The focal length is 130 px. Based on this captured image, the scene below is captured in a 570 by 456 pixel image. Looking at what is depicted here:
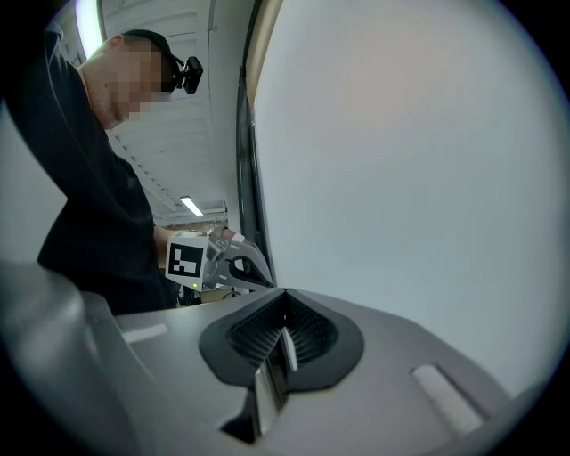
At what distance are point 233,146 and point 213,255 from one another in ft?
6.650

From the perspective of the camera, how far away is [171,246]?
0.173 meters

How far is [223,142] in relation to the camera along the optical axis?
64.04 inches

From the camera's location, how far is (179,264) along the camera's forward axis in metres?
0.178

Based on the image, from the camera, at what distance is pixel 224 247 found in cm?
22.3

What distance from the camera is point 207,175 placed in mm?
2232

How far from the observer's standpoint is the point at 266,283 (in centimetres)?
24.7

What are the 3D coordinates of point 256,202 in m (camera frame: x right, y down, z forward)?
(-0.095, -0.074, 0.418)

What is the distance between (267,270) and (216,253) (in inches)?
3.79

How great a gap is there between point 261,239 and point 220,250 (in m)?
0.170

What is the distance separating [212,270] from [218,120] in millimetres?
1836

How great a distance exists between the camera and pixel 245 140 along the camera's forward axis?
0.465 metres

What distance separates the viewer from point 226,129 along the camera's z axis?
1423 millimetres

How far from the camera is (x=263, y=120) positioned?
0.324 m

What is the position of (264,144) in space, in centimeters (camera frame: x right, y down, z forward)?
(-5.6, -21.5, 32.4)

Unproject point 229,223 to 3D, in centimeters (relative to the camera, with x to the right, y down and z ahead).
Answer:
(-128.5, -6.4, 292.1)
